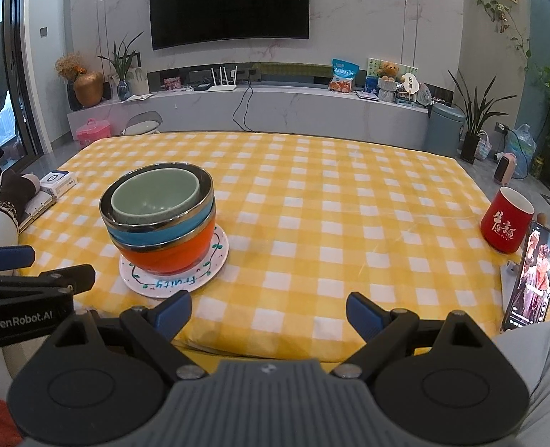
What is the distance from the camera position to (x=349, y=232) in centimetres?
36.8

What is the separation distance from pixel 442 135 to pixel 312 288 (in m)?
1.609

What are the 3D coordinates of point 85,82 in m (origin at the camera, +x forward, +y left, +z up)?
(1.643, 1.635, 1.242)

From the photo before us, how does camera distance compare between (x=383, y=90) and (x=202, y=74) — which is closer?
(x=383, y=90)

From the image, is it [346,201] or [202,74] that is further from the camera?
[202,74]

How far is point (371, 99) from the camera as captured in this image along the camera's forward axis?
1.573m

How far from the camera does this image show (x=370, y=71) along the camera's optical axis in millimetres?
1597

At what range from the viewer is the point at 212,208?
0.279 meters

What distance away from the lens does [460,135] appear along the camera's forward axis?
134.3cm

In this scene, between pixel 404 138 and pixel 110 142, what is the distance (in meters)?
1.731

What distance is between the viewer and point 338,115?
1640 millimetres

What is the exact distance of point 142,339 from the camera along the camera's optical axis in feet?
0.219

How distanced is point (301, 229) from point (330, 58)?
1747 mm

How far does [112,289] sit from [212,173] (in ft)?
0.937

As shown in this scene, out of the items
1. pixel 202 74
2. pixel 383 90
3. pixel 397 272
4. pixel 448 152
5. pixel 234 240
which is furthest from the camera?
pixel 202 74

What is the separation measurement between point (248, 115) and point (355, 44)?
3.064 ft

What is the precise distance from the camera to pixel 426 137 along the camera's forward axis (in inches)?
61.10

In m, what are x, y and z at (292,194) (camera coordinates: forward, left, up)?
(0.439, -0.029, 0.047)

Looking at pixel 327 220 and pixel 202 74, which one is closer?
pixel 327 220

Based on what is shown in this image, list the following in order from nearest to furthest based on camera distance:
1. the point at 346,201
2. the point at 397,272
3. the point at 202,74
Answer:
the point at 397,272
the point at 346,201
the point at 202,74

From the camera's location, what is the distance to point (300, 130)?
174.5 centimetres

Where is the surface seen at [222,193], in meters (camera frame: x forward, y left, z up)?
(0.441, 0.087, 0.050)

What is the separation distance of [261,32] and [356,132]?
0.955m
